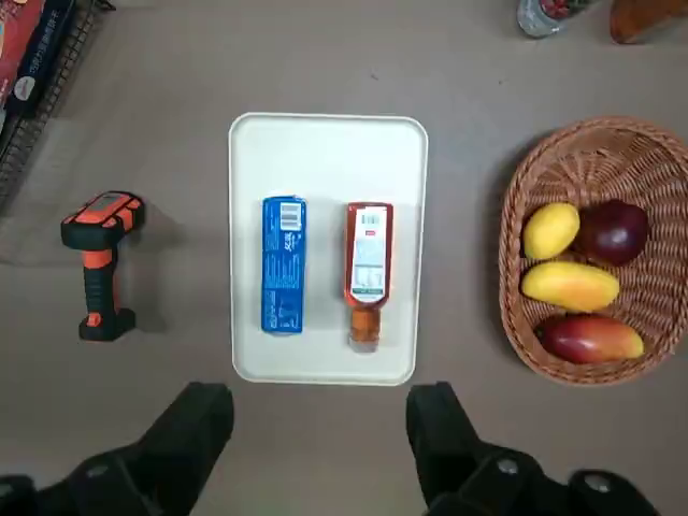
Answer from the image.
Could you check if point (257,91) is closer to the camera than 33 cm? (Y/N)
N.

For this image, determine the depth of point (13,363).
61.5 cm.

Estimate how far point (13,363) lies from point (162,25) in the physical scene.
53.4 cm.

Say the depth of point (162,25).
53.5 cm.

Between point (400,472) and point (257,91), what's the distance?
59.4 cm.

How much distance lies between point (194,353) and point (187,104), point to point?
35.0 cm.

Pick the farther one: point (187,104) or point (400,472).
Point (400,472).

